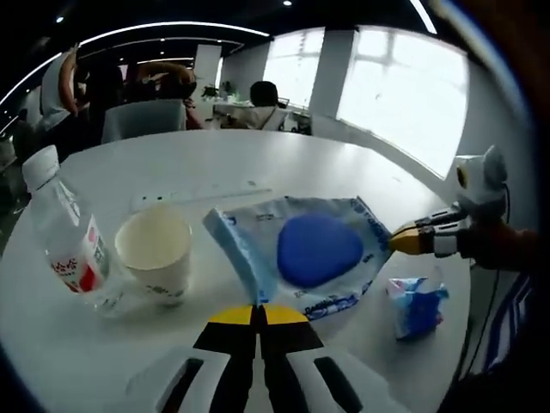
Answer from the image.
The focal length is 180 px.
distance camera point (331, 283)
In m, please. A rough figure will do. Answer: The depth is 0.15 m.
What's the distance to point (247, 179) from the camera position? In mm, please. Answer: Depth: 400 mm.
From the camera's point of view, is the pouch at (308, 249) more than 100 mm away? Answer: yes
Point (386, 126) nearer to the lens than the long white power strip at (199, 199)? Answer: no
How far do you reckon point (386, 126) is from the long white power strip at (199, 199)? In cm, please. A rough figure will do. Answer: That's roughly 246 cm.
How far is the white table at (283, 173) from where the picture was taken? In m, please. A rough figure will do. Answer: It's 0.45 m away.
